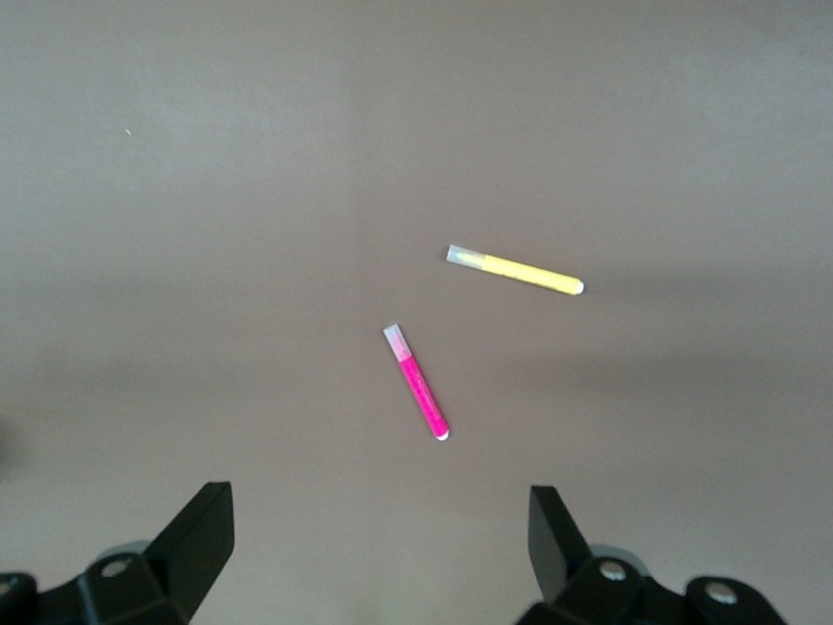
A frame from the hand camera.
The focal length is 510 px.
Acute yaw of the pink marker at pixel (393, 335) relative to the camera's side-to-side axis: 64°
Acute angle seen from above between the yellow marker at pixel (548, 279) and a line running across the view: 14°
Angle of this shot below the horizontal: 74°
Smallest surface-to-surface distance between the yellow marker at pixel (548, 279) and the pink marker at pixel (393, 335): 82 millimeters
